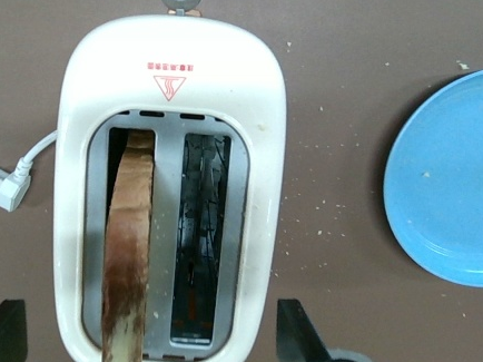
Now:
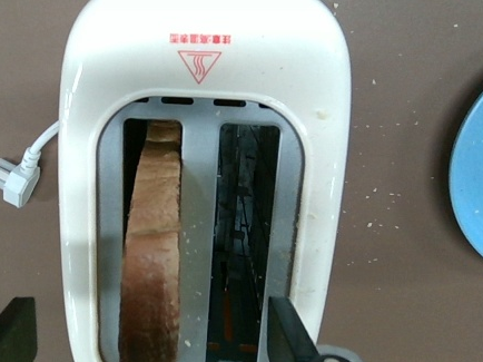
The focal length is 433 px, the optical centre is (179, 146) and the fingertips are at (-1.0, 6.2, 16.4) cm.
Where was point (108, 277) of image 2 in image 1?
[92, 271]
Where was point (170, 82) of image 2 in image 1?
[147, 99]
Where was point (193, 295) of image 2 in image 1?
[161, 273]
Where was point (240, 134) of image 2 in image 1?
[206, 147]
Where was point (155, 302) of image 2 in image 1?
[130, 255]
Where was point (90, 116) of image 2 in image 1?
[83, 123]
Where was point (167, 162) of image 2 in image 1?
[143, 161]
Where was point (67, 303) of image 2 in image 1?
[56, 293]
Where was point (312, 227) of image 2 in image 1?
[255, 216]
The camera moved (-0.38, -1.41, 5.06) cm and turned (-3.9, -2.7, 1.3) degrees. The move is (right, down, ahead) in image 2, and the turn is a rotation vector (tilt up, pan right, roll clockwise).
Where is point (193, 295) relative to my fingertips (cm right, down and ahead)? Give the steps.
Same point in image 1: (161, 273)
Lens distortion: small
Without the rotation = (161, 273) rotated by (3.9, 2.7, -1.3) degrees = (184, 242)
Shift in y = 242 - 295 = -53 px
Pixels from centre = 242 - 146 = 96 px
Depth = (focal length × move down - pixels from centre × move ahead) / shift = (433 × (-1.41) - 96 × 5.06) / (-53) = (-610.53 - 485.76) / (-53) = -1096.29 / (-53) = 20.7 cm
Right of the camera = (x - centre x) × depth / focal length = (193 - 179) × 20.7 / 433 = 0.7 cm
Down from the camera = (y - centre y) × depth / focal length = (295 - 146) × 20.7 / 433 = 7.1 cm
Offset = (right, down, depth) - fingertips = (0.7, 7.1, 20.7) - (-1.0, 6.2, 16.4) = (1.7, 0.9, 4.3) cm
Is that point where the fingertips would close? no
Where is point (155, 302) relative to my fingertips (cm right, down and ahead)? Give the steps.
Same point in image 1: (130, 255)
Lens distortion: small
Without the rotation = (130, 255) rotated by (3.9, 2.7, -1.3) degrees = (153, 225)
Shift in y = 225 - 302 = -77 px
Pixels from centre = 225 - 146 = 79 px
Depth = (focal length × move down - pixels from centre × move ahead) / shift = (433 × (-1.41) - 79 × 5.06) / (-77) = (-610.53 - 399.74) / (-77) = -1010.27 / (-77) = 13.1 cm
Right of the camera = (x - centre x) × depth / focal length = (155 - 179) × 13.1 / 433 = -0.7 cm
Down from the camera = (y - centre y) × depth / focal length = (302 - 146) × 13.1 / 433 = 4.7 cm
Offset = (right, down, depth) - fingertips = (-0.7, 4.7, 13.1) - (-1.0, 6.2, 16.4) = (0.3, -1.5, -3.3) cm
Is that point where the fingertips would close? maybe
